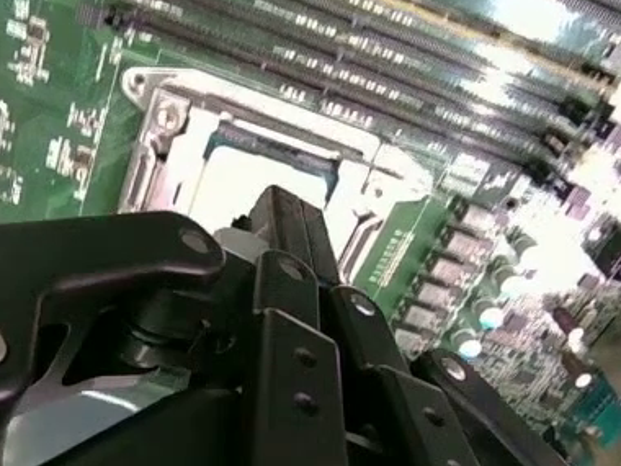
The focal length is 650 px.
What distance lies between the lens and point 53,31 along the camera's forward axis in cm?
18.9

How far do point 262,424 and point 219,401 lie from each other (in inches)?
0.52

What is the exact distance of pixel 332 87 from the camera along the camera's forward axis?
0.199 m

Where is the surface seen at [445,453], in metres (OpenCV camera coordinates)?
(0.018, 0.030, 0.089)

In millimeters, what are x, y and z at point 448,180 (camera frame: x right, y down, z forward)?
(44, -17, 218)

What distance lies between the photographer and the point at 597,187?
8.62 inches

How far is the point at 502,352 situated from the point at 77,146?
172 mm

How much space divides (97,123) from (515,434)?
0.152 meters

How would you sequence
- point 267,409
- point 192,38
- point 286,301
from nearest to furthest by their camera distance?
point 267,409 < point 286,301 < point 192,38

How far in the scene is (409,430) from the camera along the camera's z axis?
9.1cm

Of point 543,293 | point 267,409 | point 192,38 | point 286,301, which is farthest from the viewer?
point 543,293

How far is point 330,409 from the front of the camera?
86mm

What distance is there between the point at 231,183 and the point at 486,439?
4.73 inches

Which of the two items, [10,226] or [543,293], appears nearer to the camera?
[10,226]

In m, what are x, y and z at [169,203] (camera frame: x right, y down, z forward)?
(-0.046, -0.010, 0.209)

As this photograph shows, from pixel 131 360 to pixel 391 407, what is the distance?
0.044 meters

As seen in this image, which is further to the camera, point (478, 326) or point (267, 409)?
point (478, 326)

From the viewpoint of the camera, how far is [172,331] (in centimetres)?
10.9

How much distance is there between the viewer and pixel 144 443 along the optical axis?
0.244ft

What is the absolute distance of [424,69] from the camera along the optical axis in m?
0.199

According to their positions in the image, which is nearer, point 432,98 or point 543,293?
point 432,98

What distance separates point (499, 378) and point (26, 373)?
0.219 metres

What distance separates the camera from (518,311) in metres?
0.244
